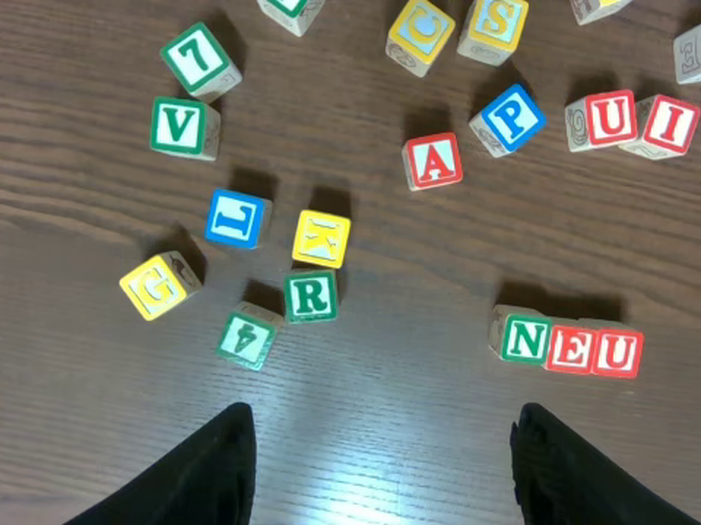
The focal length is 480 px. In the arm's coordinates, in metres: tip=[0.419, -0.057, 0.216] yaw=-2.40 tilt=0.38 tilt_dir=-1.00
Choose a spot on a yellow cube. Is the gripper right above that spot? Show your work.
Yellow cube: at (323, 231)
Where the gripper would land: (354, 287)
Offset right in the picture ≈ -0.019 m
Offset up in the picture ≈ 0.038 m
Picture right, in the arm's axes = (cos(yaw), sin(yaw)) = (cos(-2.40), sin(-2.40)) = (-0.737, -0.675)
Picture up, in the arm's axes = (-sin(yaw), cos(yaw)) = (0.675, -0.737)
Move = offset right × picture right + offset up × picture up = -0.019 × (-0.737, -0.675) + 0.038 × (0.675, -0.737) = (0.040, -0.015) m
Target = tip + move = (0.419, -0.057) + (0.040, -0.015) = (0.459, -0.072) m
Distance to move = √(0.040² + (-0.015)²) = 0.043 m
Lined up (within 0.02 m)? 0.043 ≥ 0.02, so no
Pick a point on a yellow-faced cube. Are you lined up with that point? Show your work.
Yellow-faced cube: at (491, 34)
Where the gripper would land: (354, 287)
Offset right in the picture ≈ 0.077 m
Offset up in the picture ≈ 0.153 m
Picture right, in the arm's axes = (cos(yaw), sin(yaw)) = (cos(-2.40), sin(-2.40)) = (-0.737, -0.675)
Picture up, in the arm's axes = (-sin(yaw), cos(yaw)) = (0.675, -0.737)
Move = offset right × picture right + offset up × picture up = 0.077 × (-0.737, -0.675) + 0.153 × (0.675, -0.737) = (0.047, -0.165) m
Target = tip + move = (0.419, -0.057) + (0.047, -0.165) = (0.466, -0.222) m
Distance to move = √(0.047² + (-0.165)²) = 0.172 m
Lined up (within 0.02 m)? 0.172 ≥ 0.02, so no
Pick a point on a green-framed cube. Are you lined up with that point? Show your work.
Green-framed cube: at (310, 286)
Where the gripper would land: (354, 287)
Offset right in the picture ≈ -0.027 m
Offset up in the picture ≈ 0.004 m
Picture right, in the arm's axes = (cos(yaw), sin(yaw)) = (cos(-2.40), sin(-2.40)) = (-0.737, -0.675)
Picture up, in the arm's axes = (-sin(yaw), cos(yaw)) = (0.675, -0.737)
Move = offset right × picture right + offset up × picture up = -0.027 × (-0.737, -0.675) + 0.004 × (0.675, -0.737) = (0.023, 0.015) m
Target = tip + move = (0.419, -0.057) + (0.023, 0.015) = (0.442, -0.042) m
Distance to move = √(0.023² + 0.015²) = 0.027 m
Lined up (within 0.02 m)? 0.027 ≥ 0.02, so no
